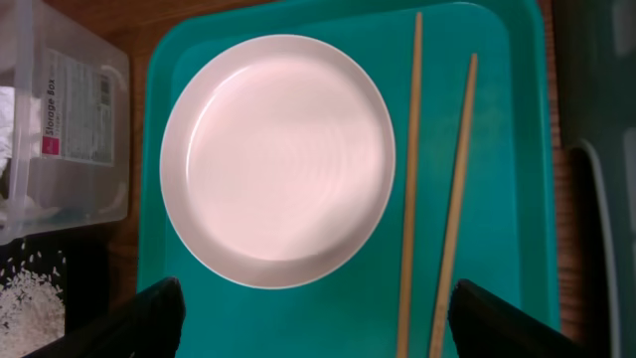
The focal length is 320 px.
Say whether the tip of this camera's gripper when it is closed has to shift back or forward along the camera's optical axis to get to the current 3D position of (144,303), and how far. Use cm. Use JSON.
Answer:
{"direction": "back", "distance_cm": 1.9}

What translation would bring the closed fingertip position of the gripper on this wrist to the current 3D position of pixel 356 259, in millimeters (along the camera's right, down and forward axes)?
(30, 24, 139)

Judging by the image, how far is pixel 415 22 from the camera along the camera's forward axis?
0.24 m

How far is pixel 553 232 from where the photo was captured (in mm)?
190

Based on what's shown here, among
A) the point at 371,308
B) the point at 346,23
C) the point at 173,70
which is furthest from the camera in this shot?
the point at 173,70

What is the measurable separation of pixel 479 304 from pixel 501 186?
0.16 meters

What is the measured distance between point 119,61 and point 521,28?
12.92 inches

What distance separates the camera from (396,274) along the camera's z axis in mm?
225

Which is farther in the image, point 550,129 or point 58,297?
point 58,297

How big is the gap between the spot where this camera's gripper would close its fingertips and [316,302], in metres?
0.15

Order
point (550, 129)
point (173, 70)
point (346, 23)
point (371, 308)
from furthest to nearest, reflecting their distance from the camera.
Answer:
point (173, 70) > point (346, 23) > point (371, 308) > point (550, 129)

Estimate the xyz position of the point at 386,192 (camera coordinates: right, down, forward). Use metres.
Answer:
(0.048, 0.010, 0.219)

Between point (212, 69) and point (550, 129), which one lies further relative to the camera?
point (212, 69)

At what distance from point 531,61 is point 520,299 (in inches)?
5.96

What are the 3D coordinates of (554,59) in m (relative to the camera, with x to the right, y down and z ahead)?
(0.154, -0.076, 0.205)

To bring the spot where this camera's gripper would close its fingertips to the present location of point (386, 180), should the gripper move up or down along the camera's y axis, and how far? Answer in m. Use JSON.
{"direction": "up", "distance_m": 0.033}

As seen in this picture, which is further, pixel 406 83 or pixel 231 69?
pixel 231 69

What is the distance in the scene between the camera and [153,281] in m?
0.28

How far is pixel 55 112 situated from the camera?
228 millimetres

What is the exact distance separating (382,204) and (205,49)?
21.0 cm

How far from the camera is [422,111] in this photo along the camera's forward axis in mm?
231

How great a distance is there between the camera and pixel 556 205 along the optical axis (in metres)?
0.20

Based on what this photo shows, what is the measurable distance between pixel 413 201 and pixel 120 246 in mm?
264

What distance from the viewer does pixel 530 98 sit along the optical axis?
0.668 feet

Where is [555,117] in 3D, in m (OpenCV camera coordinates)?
(0.151, -0.038, 0.201)

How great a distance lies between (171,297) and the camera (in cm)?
8.8

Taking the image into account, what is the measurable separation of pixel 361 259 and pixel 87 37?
0.929ft
